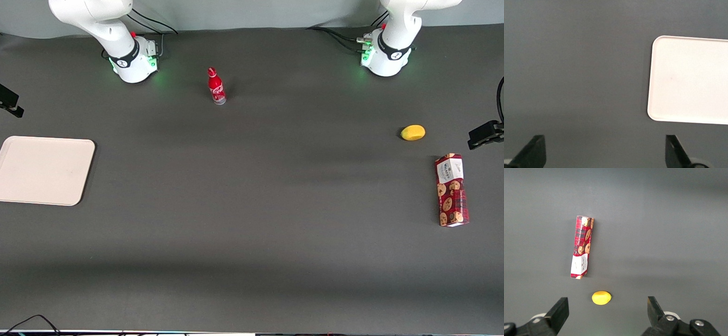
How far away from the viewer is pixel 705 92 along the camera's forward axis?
629mm

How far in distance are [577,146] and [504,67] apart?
33.4cm

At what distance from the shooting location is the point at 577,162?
679 mm

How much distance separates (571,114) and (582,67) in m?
0.155

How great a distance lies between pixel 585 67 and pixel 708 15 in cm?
39.4

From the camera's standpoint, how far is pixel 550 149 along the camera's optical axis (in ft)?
2.198

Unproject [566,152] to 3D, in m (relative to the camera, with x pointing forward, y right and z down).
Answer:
(0.673, -0.160, 0.221)

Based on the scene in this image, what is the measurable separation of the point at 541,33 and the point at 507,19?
4.16 inches

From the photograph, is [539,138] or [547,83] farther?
[547,83]

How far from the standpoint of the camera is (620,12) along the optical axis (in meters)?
0.582

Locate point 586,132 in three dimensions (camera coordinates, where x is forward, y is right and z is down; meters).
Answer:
(0.658, -0.094, 0.153)

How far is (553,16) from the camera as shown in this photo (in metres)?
0.584

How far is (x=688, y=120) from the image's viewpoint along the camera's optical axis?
64.7cm

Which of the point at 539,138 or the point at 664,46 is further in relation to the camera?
the point at 664,46

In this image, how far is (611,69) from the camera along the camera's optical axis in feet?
2.020

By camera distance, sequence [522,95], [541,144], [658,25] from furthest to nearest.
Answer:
[522,95] → [658,25] → [541,144]

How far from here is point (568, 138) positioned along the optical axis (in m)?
0.662

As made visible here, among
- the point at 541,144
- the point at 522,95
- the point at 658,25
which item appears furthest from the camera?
the point at 522,95

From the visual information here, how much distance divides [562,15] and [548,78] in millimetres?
194

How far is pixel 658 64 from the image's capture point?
24.07 inches

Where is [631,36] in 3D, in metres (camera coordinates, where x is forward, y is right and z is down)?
(0.596, 0.045, -0.140)

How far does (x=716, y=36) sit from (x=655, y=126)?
0.330 metres
